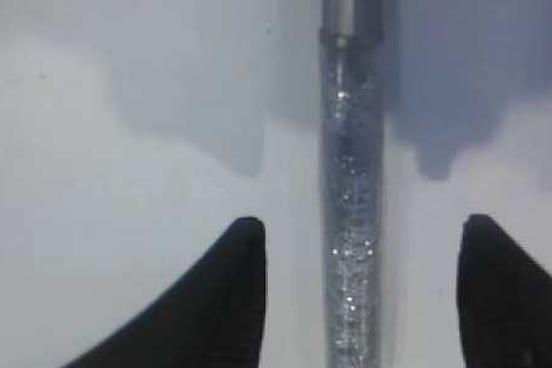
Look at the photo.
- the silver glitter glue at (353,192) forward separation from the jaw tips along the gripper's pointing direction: 2.5 cm
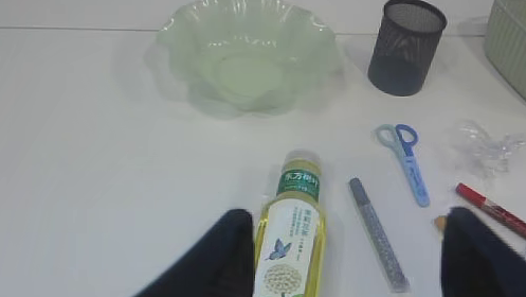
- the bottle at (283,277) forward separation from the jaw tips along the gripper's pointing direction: 22.9 cm
